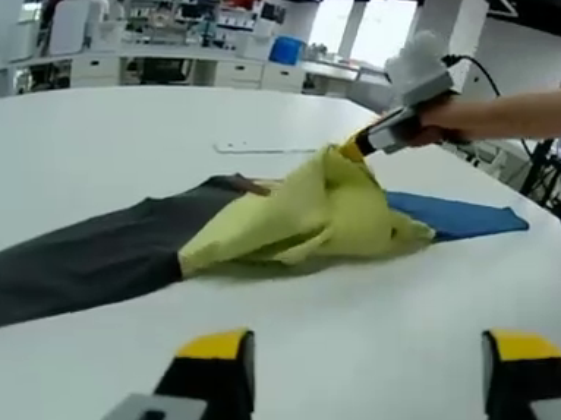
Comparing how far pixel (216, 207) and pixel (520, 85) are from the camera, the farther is pixel (520, 85).
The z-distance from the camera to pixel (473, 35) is 360.6 cm.
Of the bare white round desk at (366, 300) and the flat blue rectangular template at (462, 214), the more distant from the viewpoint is the flat blue rectangular template.
